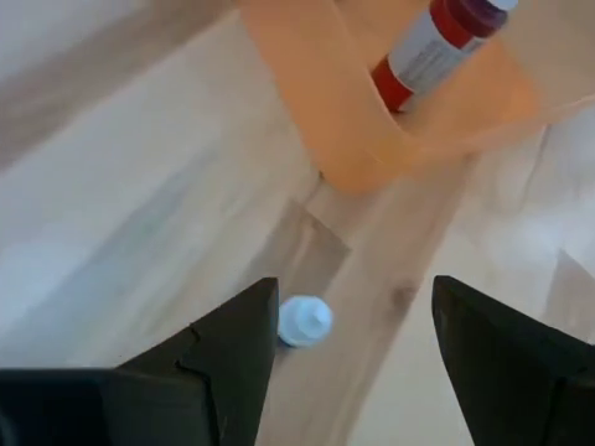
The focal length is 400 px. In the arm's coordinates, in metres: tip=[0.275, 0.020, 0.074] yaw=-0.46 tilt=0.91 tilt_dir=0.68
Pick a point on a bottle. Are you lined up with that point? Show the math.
Bottle: pixel (456, 25)
Going straight down, the gripper lands at: (301, 323)
Offset right in the picture ≈ 0.061 m
Offset up in the picture ≈ 0.143 m
Picture right, in the arm's axes = (cos(yaw), sin(yaw)) = (cos(-0.46), sin(-0.46)) = (0.896, -0.444)
Picture up, in the arm's axes = (-sin(yaw), cos(yaw)) = (0.444, 0.896)
Move = offset right · picture right + offset up · picture up = 0.061 · (0.896, -0.444) + 0.143 · (0.444, 0.896) = (0.118, 0.101) m
Goal = tip + move = (0.275, 0.020) + (0.118, 0.101) = (0.393, 0.121) m
Distance to move = √(0.118² + 0.101²) = 0.155 m
Lined up (within 0.02 m)? 0.155 ≥ 0.02, so no
